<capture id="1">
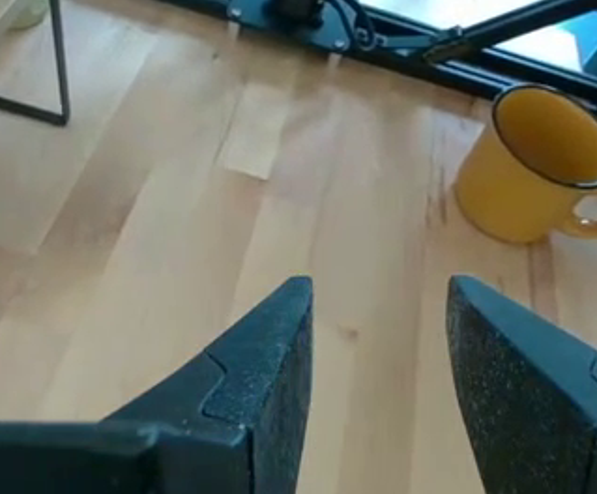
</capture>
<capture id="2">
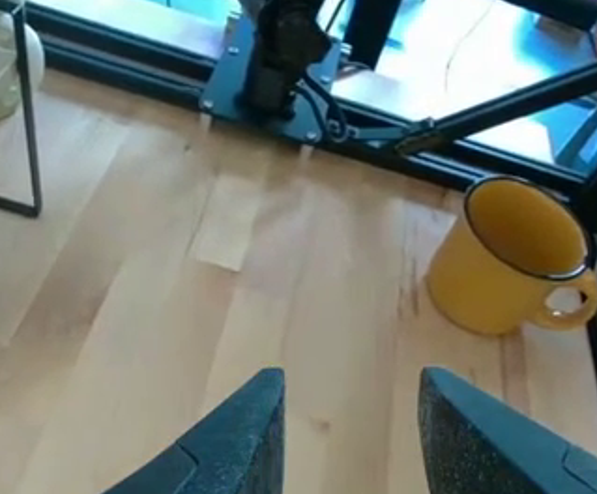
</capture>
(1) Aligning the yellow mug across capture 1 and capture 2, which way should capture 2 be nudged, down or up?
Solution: Up
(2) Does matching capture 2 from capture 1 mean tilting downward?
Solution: No
